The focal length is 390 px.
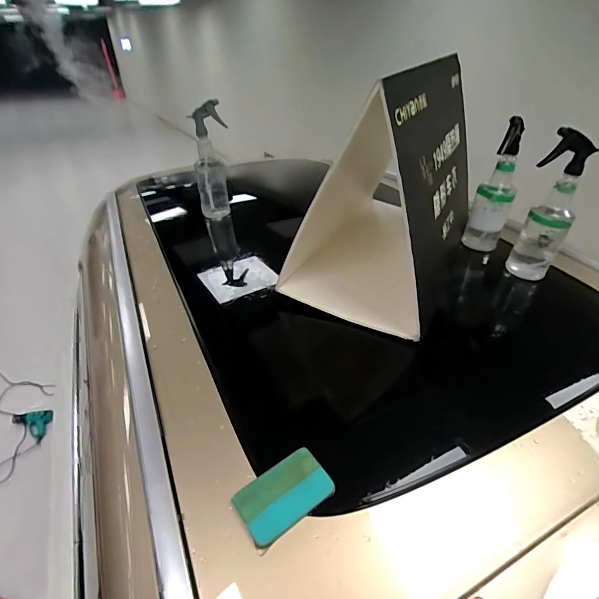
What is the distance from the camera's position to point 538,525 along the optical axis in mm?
486

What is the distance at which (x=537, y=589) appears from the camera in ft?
1.437

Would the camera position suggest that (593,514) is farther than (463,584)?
Yes

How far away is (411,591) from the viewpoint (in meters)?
0.434

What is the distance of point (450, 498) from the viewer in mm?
507

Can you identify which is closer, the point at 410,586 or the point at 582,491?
the point at 410,586

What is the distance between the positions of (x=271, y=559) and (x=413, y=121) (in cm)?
68.3

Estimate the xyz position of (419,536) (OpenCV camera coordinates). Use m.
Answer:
(0.147, 0.291, 0.476)

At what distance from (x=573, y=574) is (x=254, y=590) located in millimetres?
370

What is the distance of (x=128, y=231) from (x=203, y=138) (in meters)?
0.337

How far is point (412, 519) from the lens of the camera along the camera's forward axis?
489mm

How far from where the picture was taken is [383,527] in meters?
0.479

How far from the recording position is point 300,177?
6.126ft

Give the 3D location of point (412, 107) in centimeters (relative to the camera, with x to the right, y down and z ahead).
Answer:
(18.8, -31.9, 64.5)

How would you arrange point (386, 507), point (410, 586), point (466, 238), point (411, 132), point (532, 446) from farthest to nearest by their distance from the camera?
point (466, 238) → point (411, 132) → point (532, 446) → point (386, 507) → point (410, 586)

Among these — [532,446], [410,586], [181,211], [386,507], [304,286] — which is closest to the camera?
[410,586]

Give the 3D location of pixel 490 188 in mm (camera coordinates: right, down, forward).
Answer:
(477, -277, 968)

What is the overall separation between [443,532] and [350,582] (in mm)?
130

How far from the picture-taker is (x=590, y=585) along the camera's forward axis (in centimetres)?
44.4

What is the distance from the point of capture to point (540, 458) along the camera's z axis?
1.827 ft

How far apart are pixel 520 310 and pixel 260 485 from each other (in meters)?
0.793

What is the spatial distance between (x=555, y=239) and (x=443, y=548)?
0.739 meters

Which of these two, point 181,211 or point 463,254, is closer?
point 463,254
